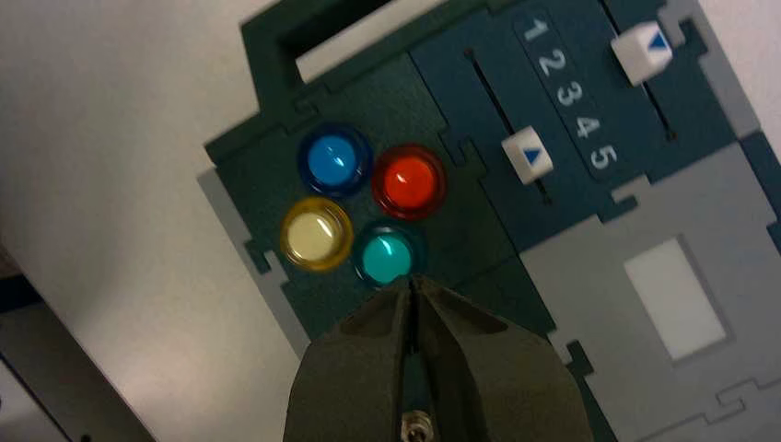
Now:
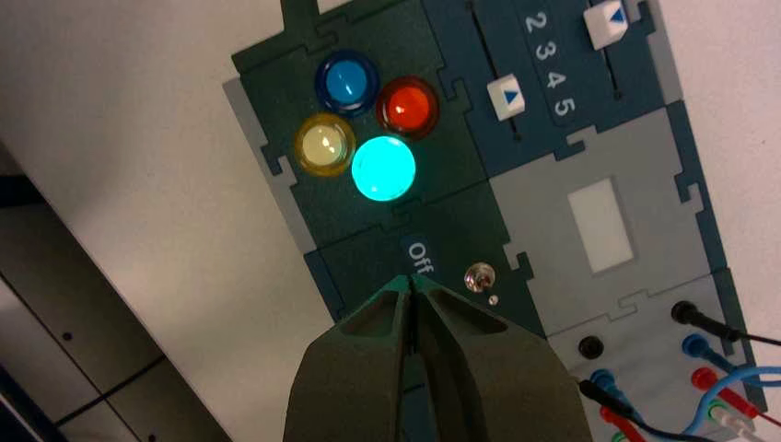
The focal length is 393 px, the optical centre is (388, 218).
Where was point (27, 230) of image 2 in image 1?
[49, 326]
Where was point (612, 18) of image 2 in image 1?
[651, 46]
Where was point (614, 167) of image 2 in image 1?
[680, 223]
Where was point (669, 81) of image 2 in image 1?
[737, 110]
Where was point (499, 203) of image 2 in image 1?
[536, 283]
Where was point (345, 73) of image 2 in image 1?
[331, 149]
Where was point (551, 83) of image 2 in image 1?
[581, 131]
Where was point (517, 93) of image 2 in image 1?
[539, 150]
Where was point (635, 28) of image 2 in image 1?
[682, 52]
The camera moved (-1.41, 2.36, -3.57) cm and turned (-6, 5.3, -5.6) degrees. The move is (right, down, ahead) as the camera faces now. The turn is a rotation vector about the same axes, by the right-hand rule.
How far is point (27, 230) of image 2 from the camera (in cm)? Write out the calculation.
Same point in image 1: (49, 326)
Lens distortion: small
Corrected for the turn = (49, 326) rotated by (6, -5.3, 5.6) degrees = (-20, 253)
Shift in x = -20 - 27 = -47 px
Pixels from centre = -20 - 388 = -408 px
Depth = (focal length * move right - pixels from centre * move ahead) / shift = (393 * (-1.41) - (-408) * (-3.57)) / (-47) = (-554.13 - 1456.56) / (-47) = -2010.69 / (-47) = 42.8 cm
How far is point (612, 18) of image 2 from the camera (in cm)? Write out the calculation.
Same point in image 1: (651, 46)
Lens distortion: small
Corrected for the turn = (651, 46) rotated by (6, -5.3, 5.6) degrees = (629, 32)
Shift in x = 629 - 612 = 17 px
Pixels from centre = 629 - 388 = 241 px
Depth = (focal length * move right - pixels from centre * move ahead) / shift = (393 * (-1.41) - 241 * (-3.57)) / 17 = (-554.13 - (-860.37)) / 17 = 306.24 / 17 = 18.0 cm
